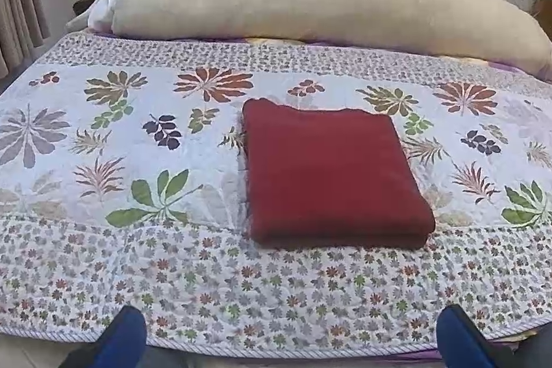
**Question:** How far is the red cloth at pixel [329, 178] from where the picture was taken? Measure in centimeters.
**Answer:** 45.1 cm

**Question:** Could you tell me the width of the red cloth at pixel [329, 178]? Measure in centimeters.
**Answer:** 22.4 cm

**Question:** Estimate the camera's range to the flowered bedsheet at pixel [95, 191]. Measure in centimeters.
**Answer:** 43.3 cm

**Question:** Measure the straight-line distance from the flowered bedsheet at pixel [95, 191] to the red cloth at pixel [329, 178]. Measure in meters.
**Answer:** 0.319 m

